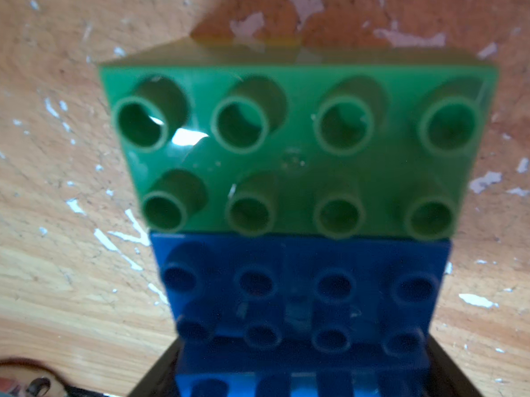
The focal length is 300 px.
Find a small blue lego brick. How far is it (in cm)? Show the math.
Pixel: (250, 390)
Opposite edges: (180, 391), (421, 391)
Size in the image = 421 - 180 = 241 px
Physical size ≈ 5.9 cm
Depth = focal length * physical size / size in the image = 300 * 5.9 / 241 = 7.3 cm
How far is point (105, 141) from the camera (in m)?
0.098
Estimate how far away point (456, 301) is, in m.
0.123
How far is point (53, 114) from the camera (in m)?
0.095
